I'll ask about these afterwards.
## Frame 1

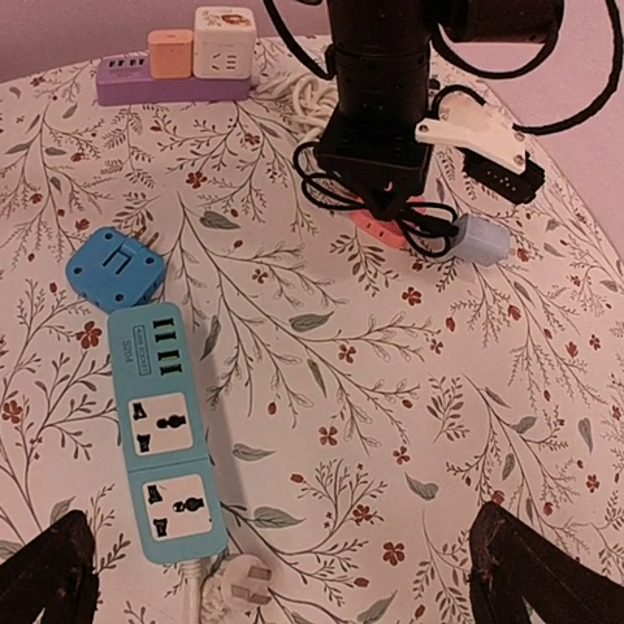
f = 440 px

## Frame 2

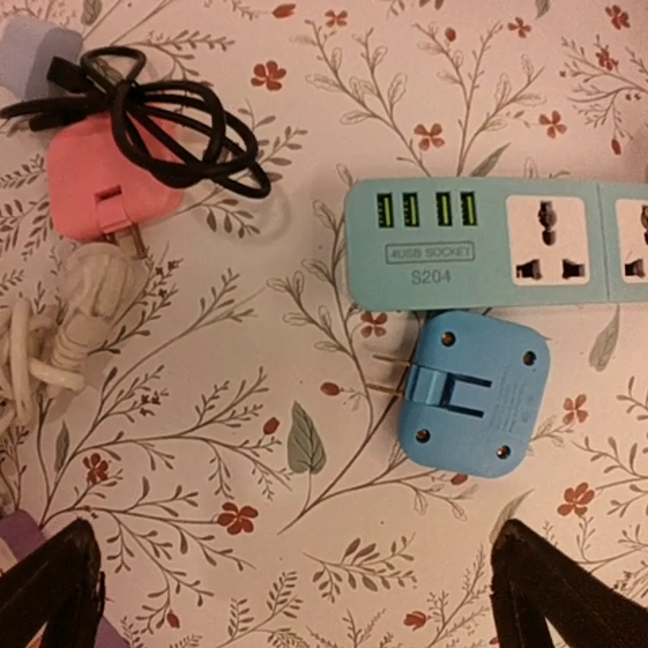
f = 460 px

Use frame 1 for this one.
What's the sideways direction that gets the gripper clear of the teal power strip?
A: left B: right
B
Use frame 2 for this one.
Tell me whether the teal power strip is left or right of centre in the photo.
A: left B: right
B
